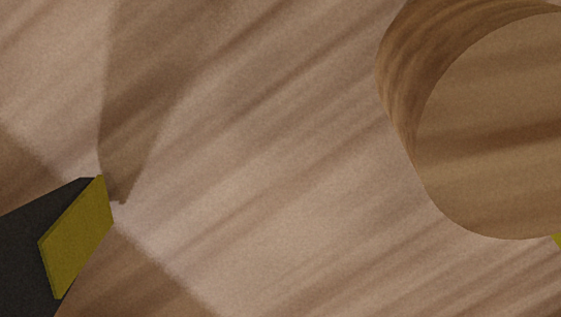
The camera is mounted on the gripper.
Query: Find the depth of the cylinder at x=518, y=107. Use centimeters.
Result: 6.0 centimeters
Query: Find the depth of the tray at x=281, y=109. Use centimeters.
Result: 10.0 centimeters
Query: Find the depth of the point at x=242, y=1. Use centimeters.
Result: 9.0 centimeters
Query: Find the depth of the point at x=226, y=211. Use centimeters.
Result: 11.1 centimeters
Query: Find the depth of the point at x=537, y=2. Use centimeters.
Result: 6.2 centimeters
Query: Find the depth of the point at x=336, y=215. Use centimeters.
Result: 11.1 centimeters
